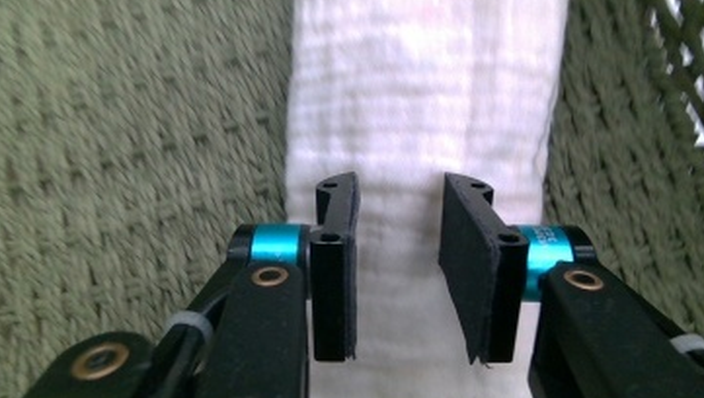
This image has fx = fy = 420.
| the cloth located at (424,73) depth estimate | 107 millimetres. |
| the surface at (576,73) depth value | 134 millimetres. |
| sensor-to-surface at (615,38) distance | 135 millimetres. |
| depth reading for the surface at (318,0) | 129 millimetres. |
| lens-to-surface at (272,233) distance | 84 millimetres. |
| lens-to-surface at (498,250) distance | 73 millimetres. |
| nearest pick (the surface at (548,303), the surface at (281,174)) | The surface at (548,303). |
